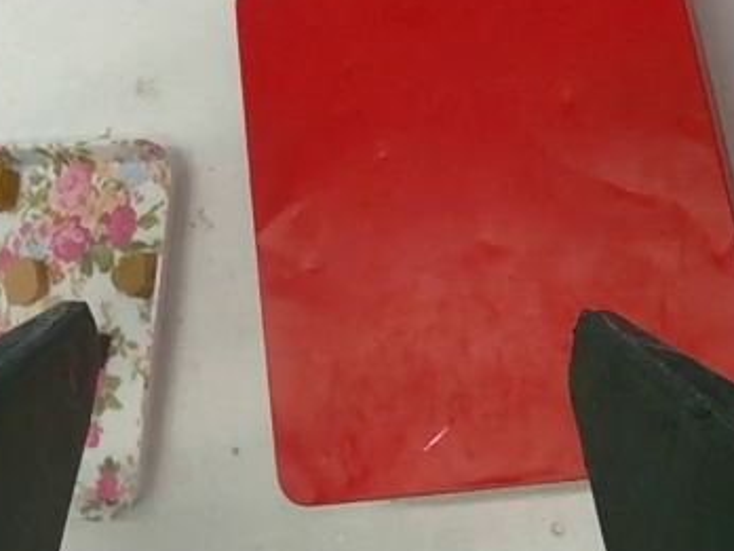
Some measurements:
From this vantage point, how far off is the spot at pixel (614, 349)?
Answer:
approximately 5.0 inches
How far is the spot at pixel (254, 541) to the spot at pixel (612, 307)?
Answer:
approximately 9.2 inches
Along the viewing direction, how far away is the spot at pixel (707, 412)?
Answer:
approximately 3.9 inches
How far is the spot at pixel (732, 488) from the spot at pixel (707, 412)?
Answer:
approximately 0.4 inches
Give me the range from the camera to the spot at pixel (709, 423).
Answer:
approximately 3.8 inches
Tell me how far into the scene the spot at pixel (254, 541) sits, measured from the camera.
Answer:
approximately 18.7 inches
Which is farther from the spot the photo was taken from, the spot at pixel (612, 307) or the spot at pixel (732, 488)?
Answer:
the spot at pixel (612, 307)
